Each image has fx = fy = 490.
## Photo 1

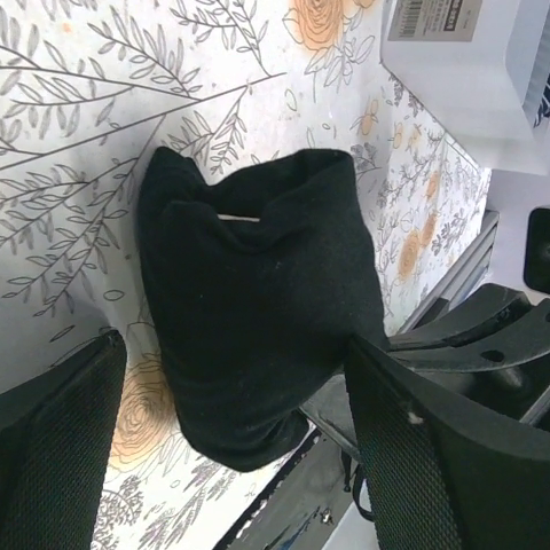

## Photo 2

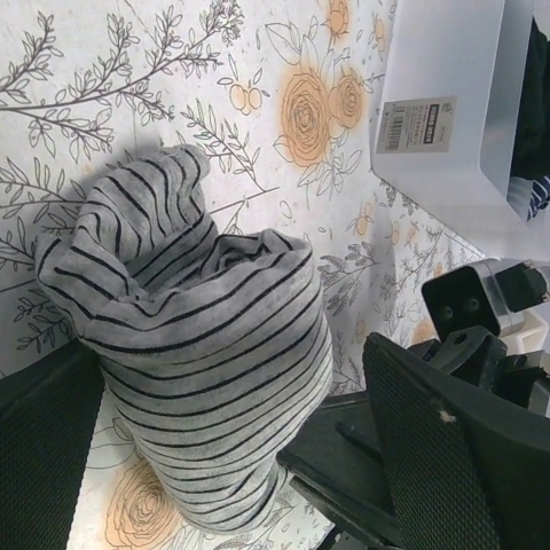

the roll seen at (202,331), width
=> ~2.5in.
